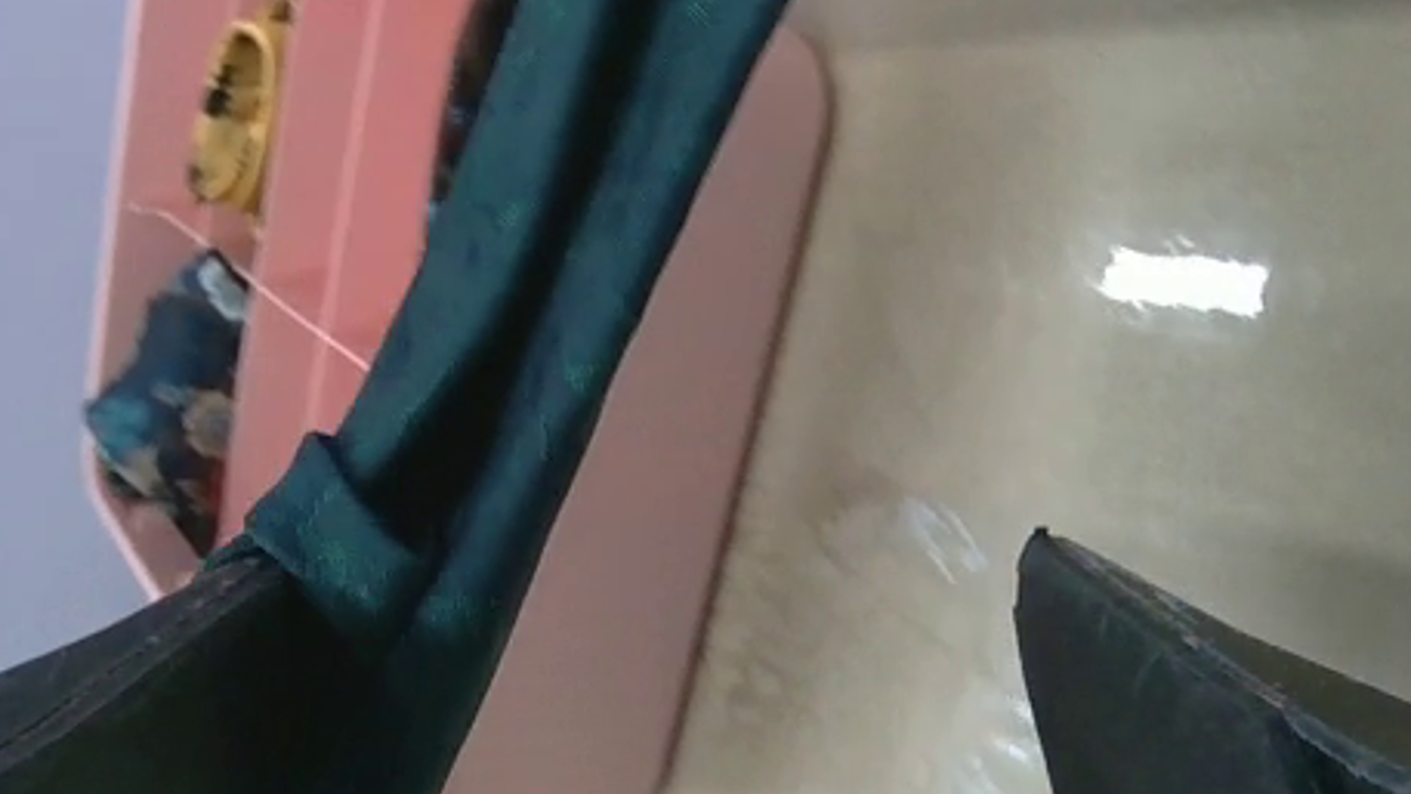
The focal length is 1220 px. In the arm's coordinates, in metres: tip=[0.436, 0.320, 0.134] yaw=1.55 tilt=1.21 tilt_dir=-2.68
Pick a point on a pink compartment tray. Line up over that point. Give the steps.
Pink compartment tray: pixel (566, 755)
Going straight down, the gripper lands at: (664, 563)
Gap right in the image: about -0.140 m
Gap up in the image: about -0.051 m
Image right, in the arm's axes = (cos(yaw), sin(yaw)) = (cos(1.55), sin(1.55)) = (0.021, 1.000)
Image up, in the arm's axes = (-sin(yaw), cos(yaw)) = (-1.000, 0.021)
Move = gap right * image right + gap up * image up = -0.140 * (0.021, 1.000) + (-0.051) * (-1.000, 0.021) = (0.048, -0.141) m
Goal = tip + move = (0.436, 0.320) + (0.048, -0.141) = (0.484, 0.179) m
Length of the move = sqrt(0.048^2 + (-0.141)^2) = 0.149 m
Already lined up (within 0.02 m)? 0.149 >= 0.02, so no
